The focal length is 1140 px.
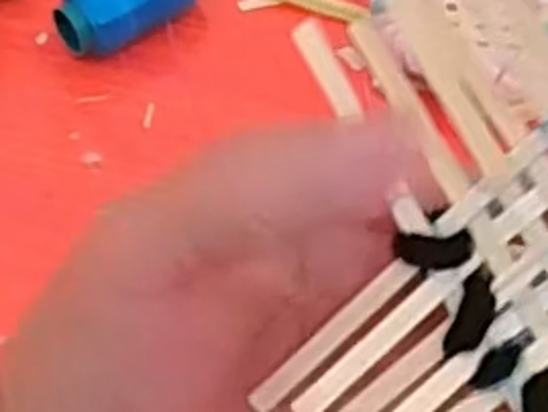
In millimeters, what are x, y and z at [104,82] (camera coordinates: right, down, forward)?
(-58, -42, 389)

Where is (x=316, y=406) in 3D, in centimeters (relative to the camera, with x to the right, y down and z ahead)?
(0.8, 3.9, 22.9)

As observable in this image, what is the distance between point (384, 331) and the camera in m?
0.23

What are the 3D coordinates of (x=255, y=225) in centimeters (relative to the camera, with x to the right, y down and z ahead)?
(-0.3, 0.3, 20.0)

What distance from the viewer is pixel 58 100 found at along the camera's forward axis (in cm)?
38.4

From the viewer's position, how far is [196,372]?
22.2 centimetres

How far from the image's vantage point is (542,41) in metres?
0.23

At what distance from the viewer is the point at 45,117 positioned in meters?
0.38

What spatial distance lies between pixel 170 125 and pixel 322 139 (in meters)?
0.19

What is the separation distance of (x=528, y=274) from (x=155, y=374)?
0.08 meters

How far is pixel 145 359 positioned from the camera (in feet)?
0.70

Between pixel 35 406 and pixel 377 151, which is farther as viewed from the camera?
pixel 35 406

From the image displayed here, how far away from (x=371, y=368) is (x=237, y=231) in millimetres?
49

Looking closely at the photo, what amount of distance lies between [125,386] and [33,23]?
0.723ft

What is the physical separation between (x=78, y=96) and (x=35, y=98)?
0.01 metres

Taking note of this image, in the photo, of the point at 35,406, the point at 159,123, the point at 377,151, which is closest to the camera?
the point at 377,151

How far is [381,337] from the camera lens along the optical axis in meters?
0.23

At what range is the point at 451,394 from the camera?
232 millimetres

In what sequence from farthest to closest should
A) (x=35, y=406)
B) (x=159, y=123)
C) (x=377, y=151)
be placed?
(x=159, y=123)
(x=35, y=406)
(x=377, y=151)

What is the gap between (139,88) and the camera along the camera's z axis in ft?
1.27

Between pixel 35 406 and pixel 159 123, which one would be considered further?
pixel 159 123

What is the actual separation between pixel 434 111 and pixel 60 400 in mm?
93

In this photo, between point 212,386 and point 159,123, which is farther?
point 159,123
